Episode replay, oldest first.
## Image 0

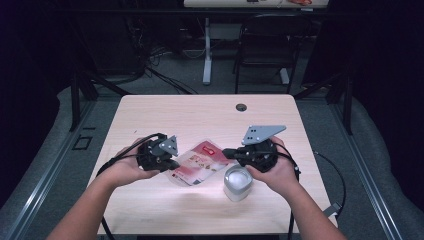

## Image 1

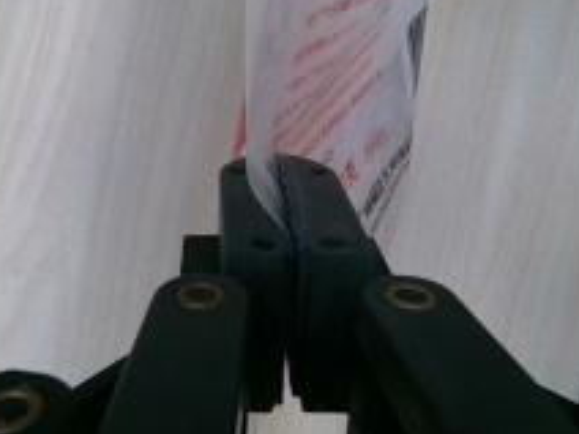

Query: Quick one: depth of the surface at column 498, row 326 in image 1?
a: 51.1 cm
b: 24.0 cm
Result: b
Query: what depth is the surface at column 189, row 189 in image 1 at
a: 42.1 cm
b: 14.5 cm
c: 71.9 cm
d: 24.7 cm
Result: d
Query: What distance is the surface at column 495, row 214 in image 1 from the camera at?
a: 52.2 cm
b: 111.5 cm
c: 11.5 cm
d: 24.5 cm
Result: d
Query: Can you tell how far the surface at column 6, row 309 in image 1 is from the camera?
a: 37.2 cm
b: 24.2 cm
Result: b
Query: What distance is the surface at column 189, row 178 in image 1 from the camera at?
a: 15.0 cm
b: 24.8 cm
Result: b
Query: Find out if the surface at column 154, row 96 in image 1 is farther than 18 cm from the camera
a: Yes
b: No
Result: a
